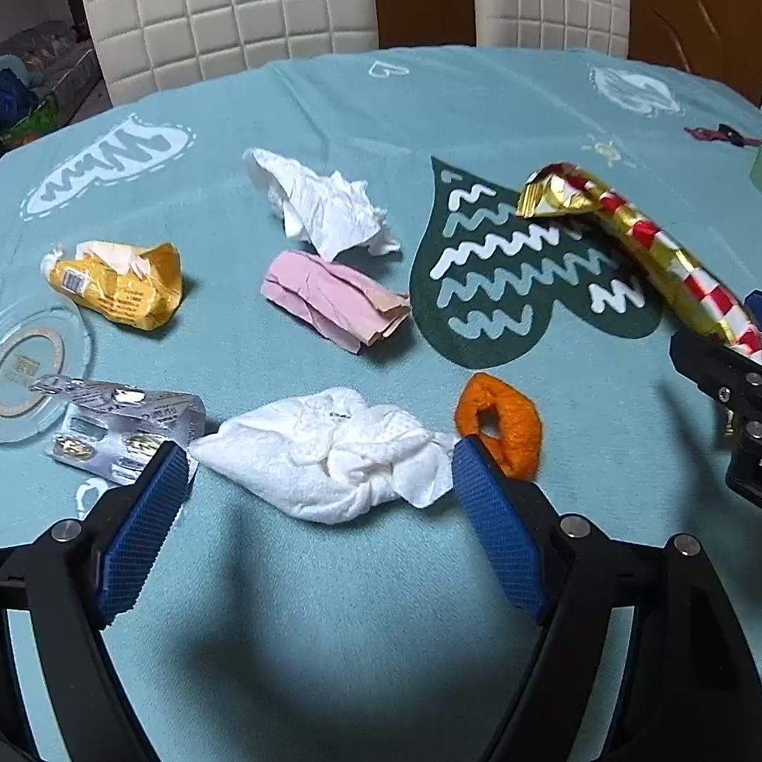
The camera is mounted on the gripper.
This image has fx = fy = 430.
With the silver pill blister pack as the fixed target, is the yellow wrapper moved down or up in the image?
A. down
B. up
A.
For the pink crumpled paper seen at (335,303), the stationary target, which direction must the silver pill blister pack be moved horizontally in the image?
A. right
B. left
A.
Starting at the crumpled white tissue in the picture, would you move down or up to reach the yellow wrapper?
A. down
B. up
B.
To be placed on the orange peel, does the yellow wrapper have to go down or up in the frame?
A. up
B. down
B.
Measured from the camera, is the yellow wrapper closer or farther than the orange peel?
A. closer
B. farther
B.
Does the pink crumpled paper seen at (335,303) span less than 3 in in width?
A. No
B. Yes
B.
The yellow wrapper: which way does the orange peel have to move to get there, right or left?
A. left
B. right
A.
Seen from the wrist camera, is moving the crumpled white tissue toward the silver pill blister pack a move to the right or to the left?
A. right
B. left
B.
